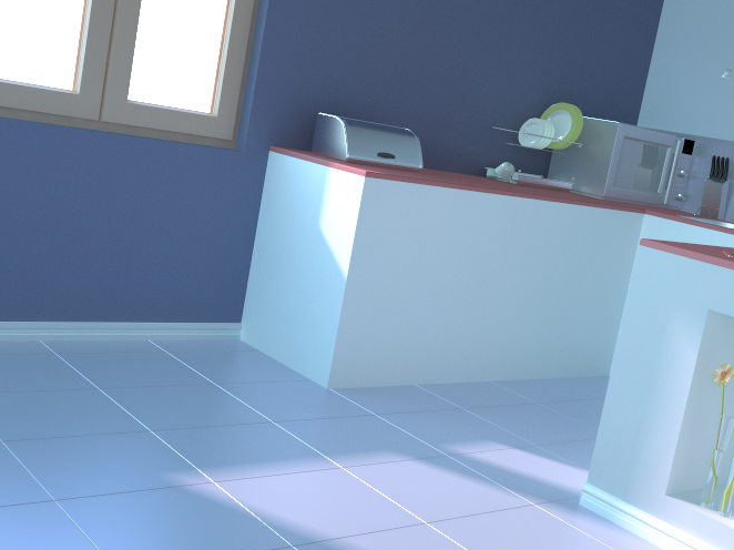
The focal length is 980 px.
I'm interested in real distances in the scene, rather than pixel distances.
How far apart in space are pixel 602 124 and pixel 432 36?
2.97 feet

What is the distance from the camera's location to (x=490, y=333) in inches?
149

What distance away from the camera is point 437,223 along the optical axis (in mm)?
3480

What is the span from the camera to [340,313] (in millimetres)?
3314

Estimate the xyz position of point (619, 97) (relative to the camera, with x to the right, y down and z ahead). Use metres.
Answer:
(1.25, -0.89, 4.82)

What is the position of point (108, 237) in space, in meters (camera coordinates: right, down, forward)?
(-0.88, -0.13, 3.40)

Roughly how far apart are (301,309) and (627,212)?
152cm

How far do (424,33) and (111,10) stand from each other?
1307mm

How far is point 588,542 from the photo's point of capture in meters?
2.43

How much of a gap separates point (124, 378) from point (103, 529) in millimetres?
1053

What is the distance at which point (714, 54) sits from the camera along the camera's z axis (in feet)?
15.2

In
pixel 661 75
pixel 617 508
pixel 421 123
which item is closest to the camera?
pixel 617 508

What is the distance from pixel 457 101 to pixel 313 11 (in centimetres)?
82

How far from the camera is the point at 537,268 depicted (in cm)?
386

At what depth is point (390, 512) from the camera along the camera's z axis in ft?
7.90

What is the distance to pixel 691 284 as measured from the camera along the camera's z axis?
8.03 feet

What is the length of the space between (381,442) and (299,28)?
1.62 metres

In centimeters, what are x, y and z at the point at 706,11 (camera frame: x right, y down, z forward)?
(164, -127, 466)

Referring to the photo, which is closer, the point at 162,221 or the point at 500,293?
the point at 162,221

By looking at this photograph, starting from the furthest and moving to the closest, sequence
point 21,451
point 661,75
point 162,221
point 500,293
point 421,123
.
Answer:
point 661,75 → point 421,123 → point 500,293 → point 162,221 → point 21,451

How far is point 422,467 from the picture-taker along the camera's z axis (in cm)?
276

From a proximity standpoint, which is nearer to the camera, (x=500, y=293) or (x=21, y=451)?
(x=21, y=451)

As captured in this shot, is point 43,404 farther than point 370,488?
Yes
